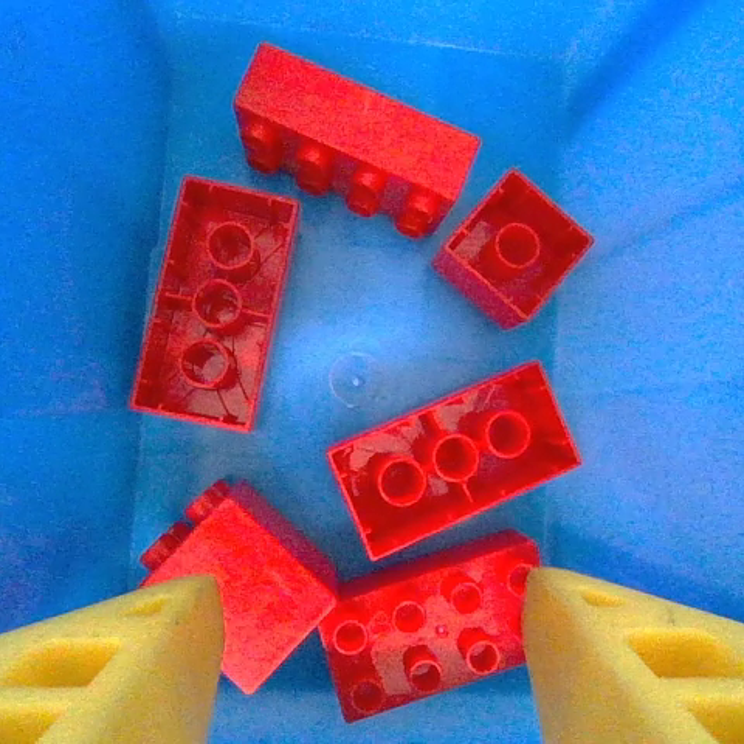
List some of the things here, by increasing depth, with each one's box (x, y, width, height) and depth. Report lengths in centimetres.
1. red toy brick: [141, 480, 195, 214], 14.4 cm
2. red toy brick: [234, 43, 245, 194], 15.7 cm
3. red toy brick: [319, 532, 220, 190], 15.8 cm
4. red toy brick: [132, 177, 167, 254], 15.9 cm
5. red toy brick: [327, 363, 253, 197], 16.3 cm
6. red toy brick: [432, 170, 160, 159], 18.1 cm

